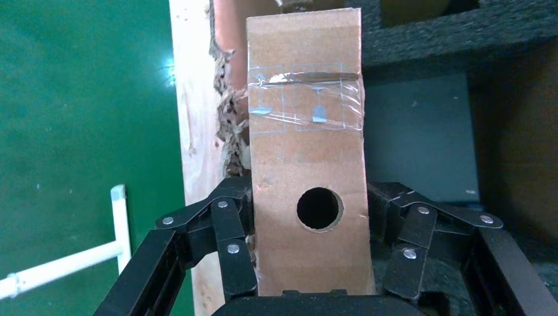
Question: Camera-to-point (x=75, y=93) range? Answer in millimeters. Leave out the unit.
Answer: 403

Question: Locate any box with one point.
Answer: (x=306, y=151)

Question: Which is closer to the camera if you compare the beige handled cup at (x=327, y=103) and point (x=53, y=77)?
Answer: can't see any beige handled cup

